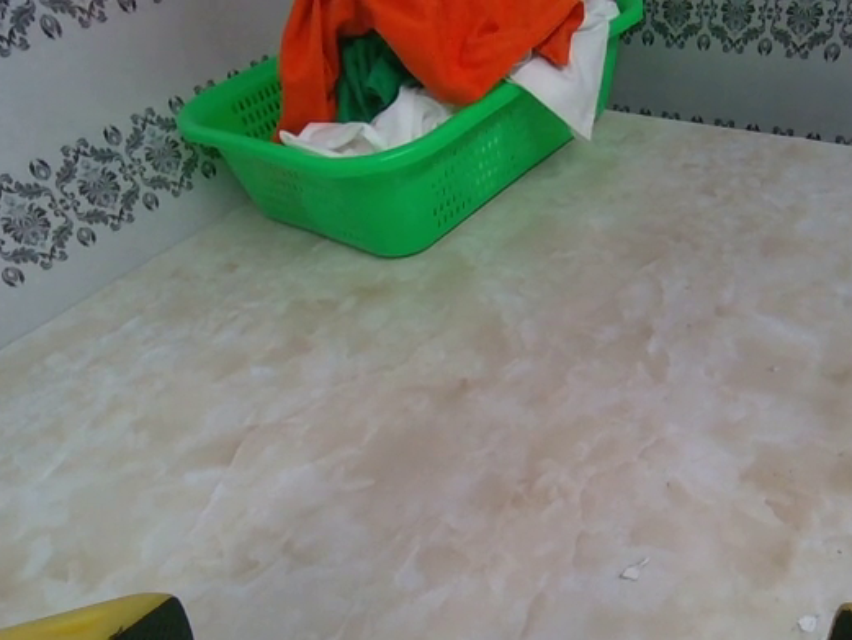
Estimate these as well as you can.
Q1. Looking at this photo, which direction (right or left) should the gripper shift to line up with the orange cloth near (458,46)? Return JSON.
A1. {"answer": "left"}

Q2. Based on this photo, does the green basket near (390,203) appear right of the end effector? Return JSON.
A2. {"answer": false}

Q3. Take the orange cloth near (458,46) as the reference point: in the frame, is the green basket near (390,203) up or down from it? Return JSON.
A3. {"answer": "down"}

